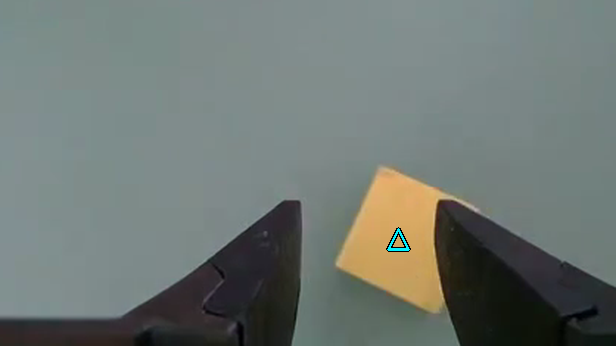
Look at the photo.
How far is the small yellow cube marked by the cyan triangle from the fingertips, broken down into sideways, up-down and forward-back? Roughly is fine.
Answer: right by 0.01 metres; down by 0.01 metres; forward by 0.01 metres
